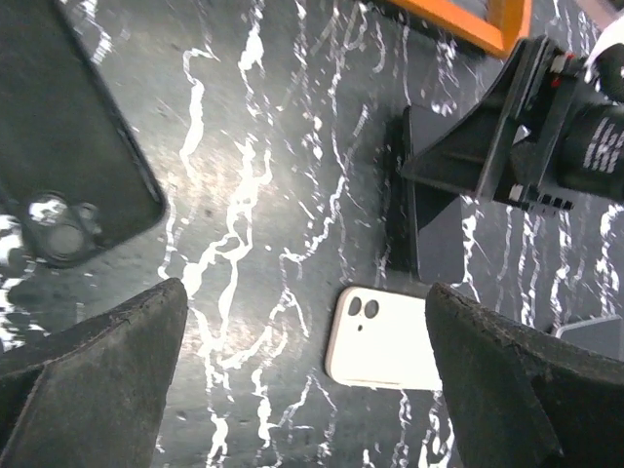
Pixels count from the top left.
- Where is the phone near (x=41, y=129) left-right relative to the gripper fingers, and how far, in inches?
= left: 5.8
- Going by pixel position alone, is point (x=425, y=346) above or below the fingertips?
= below
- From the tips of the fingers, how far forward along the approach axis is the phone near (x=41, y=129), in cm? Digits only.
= 11.2
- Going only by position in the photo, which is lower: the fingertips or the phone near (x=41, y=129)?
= the fingertips
